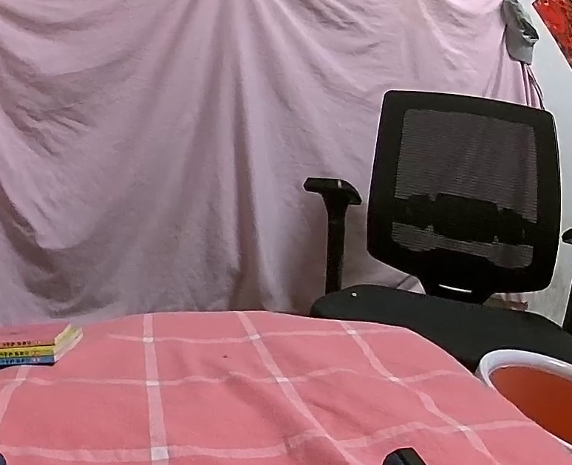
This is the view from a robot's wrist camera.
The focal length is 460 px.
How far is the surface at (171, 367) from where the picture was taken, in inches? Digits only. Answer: 13.9
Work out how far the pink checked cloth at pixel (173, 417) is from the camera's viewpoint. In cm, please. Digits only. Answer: 26.9
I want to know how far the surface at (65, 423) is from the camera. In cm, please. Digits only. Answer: 23.9
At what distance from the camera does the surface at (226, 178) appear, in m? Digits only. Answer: 1.185
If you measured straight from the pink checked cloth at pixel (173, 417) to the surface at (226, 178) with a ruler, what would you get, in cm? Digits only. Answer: 95.6
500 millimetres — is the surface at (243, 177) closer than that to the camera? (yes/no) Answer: No
